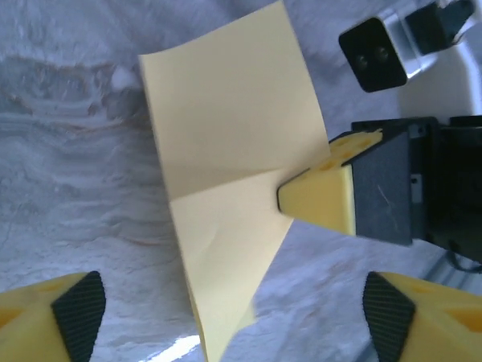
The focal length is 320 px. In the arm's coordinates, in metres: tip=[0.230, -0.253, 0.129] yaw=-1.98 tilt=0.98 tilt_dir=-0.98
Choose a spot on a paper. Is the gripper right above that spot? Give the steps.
Paper: pixel (225, 162)
Going straight down, the gripper lands at: (104, 283)
Gap right in the picture ≈ 0.033 m
Gap up in the picture ≈ 0.061 m
Picture right, in the arm's axes = (cos(yaw), sin(yaw)) = (cos(-1.98), sin(-1.98)) = (-0.398, -0.917)
Picture up, in the arm's axes = (-sin(yaw), cos(yaw)) = (0.917, -0.398)
Move = gap right * picture right + gap up * picture up = 0.033 * (-0.398, -0.917) + 0.061 * (0.917, -0.398) = (0.043, -0.055) m
New position = tip + move = (0.230, -0.253) + (0.043, -0.055) = (0.273, -0.308) m
Length of the move = sqrt(0.043^2 + (-0.055)^2) = 0.070 m
Lined up (within 0.02 m)? 0.070 >= 0.02, so no
